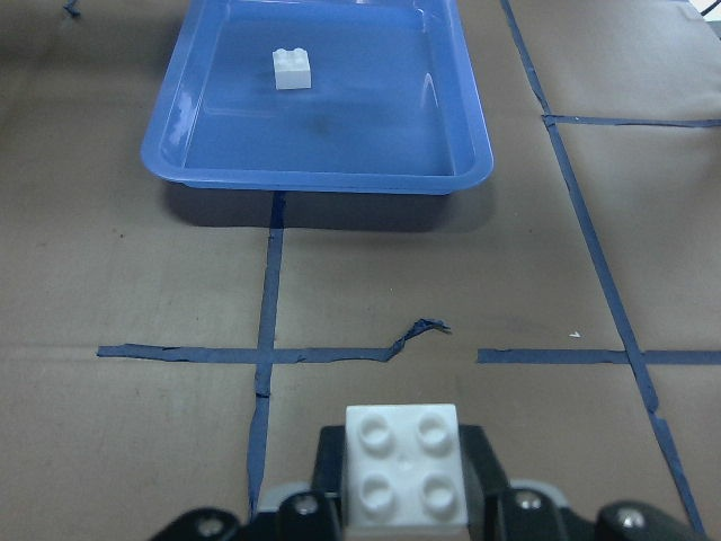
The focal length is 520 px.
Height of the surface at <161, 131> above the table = 3 cm
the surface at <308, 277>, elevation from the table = 0 cm
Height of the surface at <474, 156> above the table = 3 cm
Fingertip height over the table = 14 cm
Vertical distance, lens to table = 30 cm
